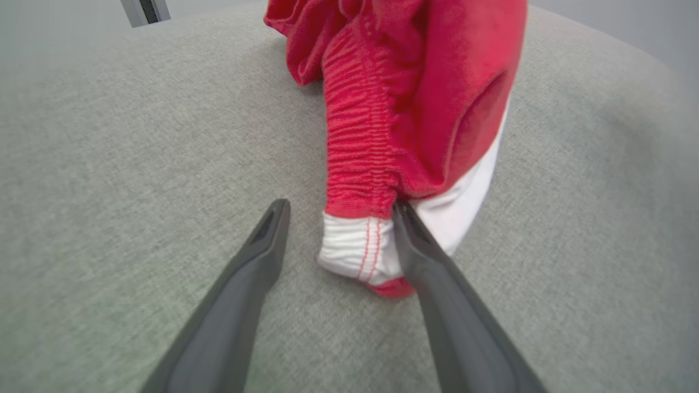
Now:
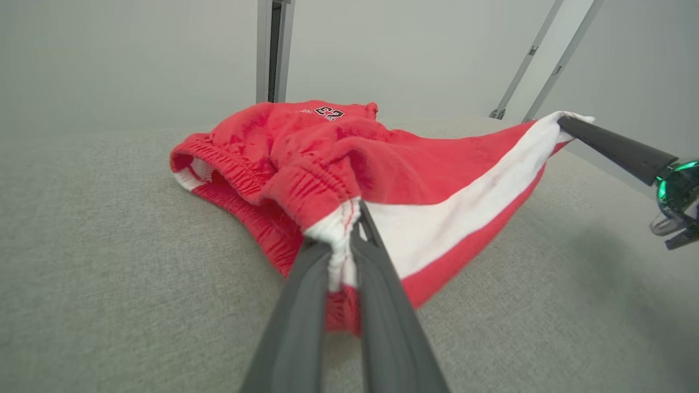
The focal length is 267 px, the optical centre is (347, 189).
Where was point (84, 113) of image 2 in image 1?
out of view
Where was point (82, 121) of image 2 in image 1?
out of view
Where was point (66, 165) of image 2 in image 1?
out of view
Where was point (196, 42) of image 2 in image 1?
out of view
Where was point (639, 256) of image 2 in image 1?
[578, 78]
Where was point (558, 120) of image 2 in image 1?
out of view
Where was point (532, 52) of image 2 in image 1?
out of view
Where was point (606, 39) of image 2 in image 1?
out of view
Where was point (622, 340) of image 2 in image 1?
[554, 168]
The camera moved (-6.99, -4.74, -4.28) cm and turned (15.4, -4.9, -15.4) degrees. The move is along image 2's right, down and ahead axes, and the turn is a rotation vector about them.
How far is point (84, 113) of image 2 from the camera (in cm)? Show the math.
In image 1: out of view, so can't triangulate
Estimated depth ≈ 46.5 cm
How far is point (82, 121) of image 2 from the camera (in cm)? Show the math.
In image 1: out of view, so can't triangulate
Estimated depth ≈ 46.9 cm
